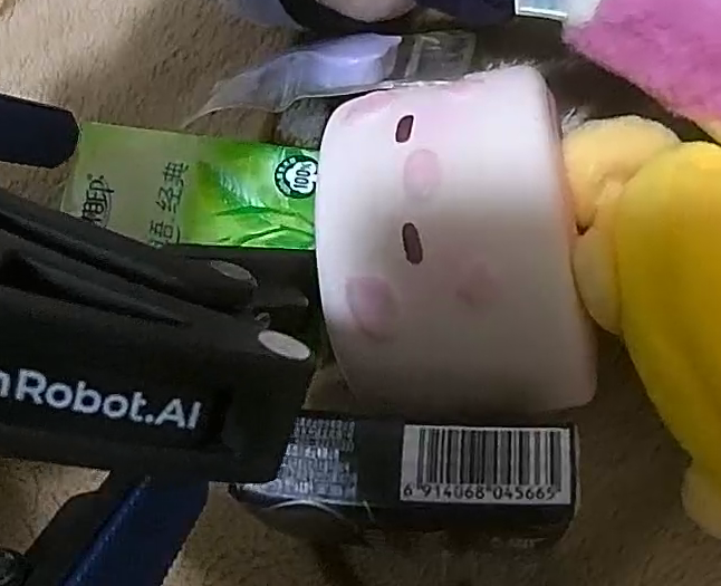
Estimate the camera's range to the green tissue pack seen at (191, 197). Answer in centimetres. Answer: That's 16.5 cm.
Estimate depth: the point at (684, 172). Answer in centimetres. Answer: Its depth is about 12.4 cm.
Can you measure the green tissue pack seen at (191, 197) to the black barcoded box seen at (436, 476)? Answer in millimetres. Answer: ~90 mm
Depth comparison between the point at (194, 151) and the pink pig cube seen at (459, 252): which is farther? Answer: The point at (194, 151) lies farther out.
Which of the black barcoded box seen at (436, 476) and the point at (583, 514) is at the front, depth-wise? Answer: The black barcoded box seen at (436, 476).
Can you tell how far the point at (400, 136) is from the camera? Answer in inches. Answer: About 5.5 in.
